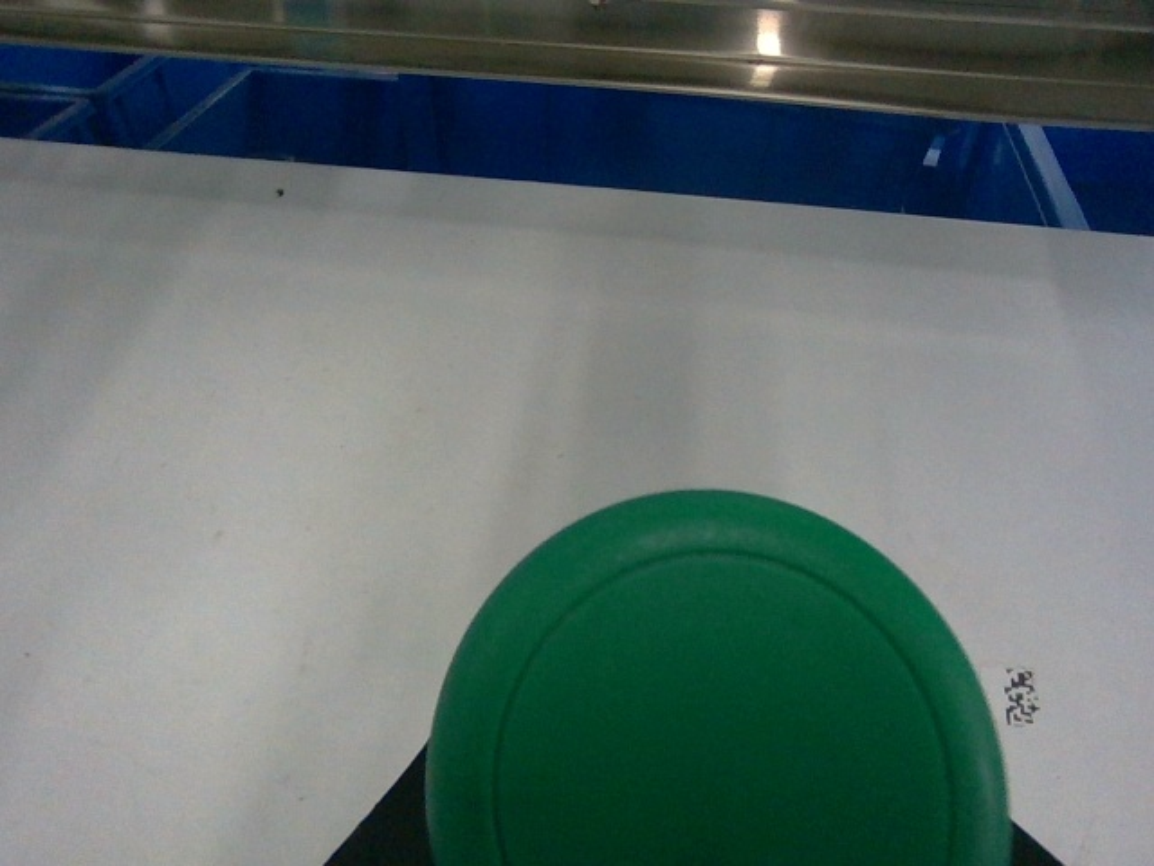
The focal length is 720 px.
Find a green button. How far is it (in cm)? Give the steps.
Pixel: (716, 695)
Edge pixels: (446, 678), (978, 678)
Size in the image = 978 − 446 = 532 px
Actual size ≈ 5.2 cm
Depth = focal length × actual size ÷ size in the image = 720 × 5.2 ÷ 532 = 7.0 cm
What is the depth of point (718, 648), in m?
0.068
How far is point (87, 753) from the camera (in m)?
0.229
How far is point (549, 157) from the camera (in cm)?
65.7
